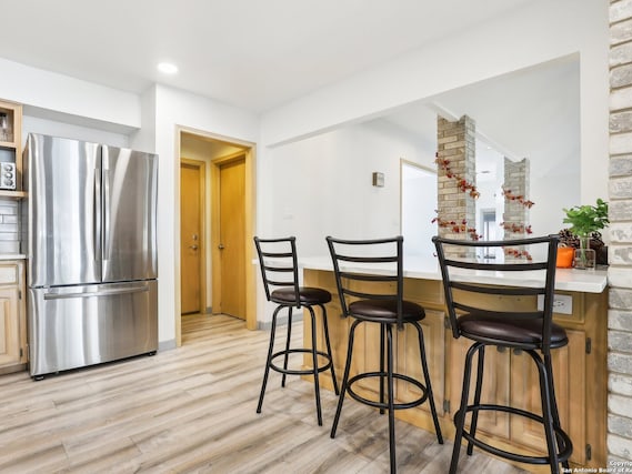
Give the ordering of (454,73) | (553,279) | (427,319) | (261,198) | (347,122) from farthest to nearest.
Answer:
(261,198)
(347,122)
(454,73)
(427,319)
(553,279)

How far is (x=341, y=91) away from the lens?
348 centimetres

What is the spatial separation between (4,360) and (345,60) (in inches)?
143

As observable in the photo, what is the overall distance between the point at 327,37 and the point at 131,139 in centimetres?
244

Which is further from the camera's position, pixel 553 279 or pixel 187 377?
pixel 187 377

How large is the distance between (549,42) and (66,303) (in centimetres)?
386

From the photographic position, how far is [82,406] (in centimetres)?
230

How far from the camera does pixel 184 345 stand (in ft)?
11.8

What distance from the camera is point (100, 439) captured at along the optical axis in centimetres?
194

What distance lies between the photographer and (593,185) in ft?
7.02

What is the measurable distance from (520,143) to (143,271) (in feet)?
19.2

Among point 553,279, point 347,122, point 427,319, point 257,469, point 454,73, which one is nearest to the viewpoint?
point 553,279

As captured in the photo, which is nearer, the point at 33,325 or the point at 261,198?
the point at 33,325

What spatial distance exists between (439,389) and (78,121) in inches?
153

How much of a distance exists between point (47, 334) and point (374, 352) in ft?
8.14

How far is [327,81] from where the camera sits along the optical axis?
352 centimetres

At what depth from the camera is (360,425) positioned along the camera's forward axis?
2.13 meters

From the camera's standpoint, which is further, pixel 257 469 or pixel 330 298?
pixel 330 298

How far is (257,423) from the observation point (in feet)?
7.00

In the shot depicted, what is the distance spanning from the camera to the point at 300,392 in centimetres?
258

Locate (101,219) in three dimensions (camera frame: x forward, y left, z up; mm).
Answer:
(2987, 1796, 148)

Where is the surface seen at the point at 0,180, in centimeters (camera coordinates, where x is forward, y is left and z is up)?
(285, 255, 46)

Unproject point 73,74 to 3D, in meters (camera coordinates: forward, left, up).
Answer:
(3.27, 2.23, 1.49)
